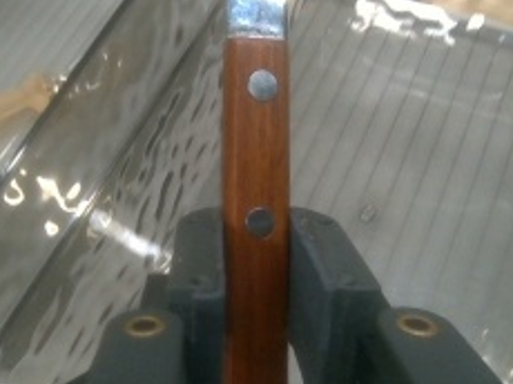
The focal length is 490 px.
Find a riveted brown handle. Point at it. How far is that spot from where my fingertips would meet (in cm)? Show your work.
Where the fingertips would meet: at (249, 242), depth ≈ 11.2 cm
Riveted brown handle: at (255, 271), depth ≈ 8.5 cm
Forward = object depth - fingertip depth = 8.5 - 11.2 = -2.7 cm
Right of the fingertips ≈ -0.1 cm
Down from the fingertips ≈ 0.3 cm
Total distance = √(forward² + right² + down²) = √((-2.7)² + (-0.1)² + 0.3²) = 2.7 cm
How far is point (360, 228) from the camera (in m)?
0.211
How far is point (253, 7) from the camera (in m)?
0.088
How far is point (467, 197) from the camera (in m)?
0.212
